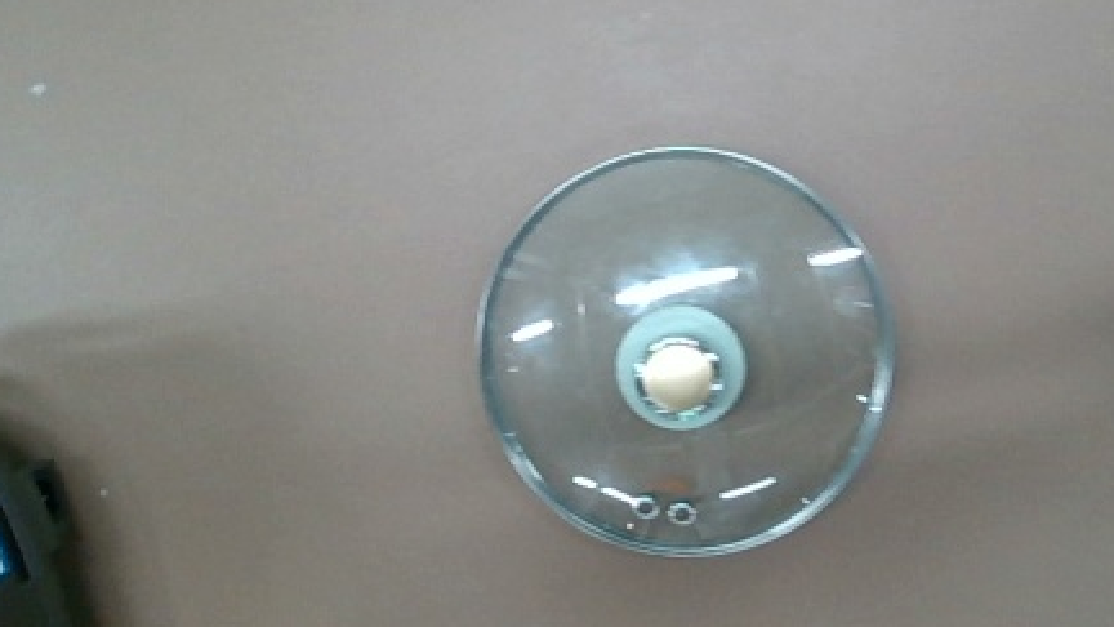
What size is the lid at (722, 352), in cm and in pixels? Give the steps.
True size ≈ 23.9 cm
Opposite edges: (480, 352), (890, 352)
Apparent size = 890 - 480 = 410 px
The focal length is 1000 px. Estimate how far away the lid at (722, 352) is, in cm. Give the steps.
Depth = focal length * true size / apparent size = 1000 * 23.9 / 410 = 58.3 cm
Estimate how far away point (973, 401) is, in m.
0.579
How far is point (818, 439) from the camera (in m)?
0.586
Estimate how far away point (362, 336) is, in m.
0.593
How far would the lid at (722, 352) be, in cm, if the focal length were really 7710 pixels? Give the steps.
Depth = focal length * true size / apparent size = 7710 * 23.9 / 410 = 449.4 cm
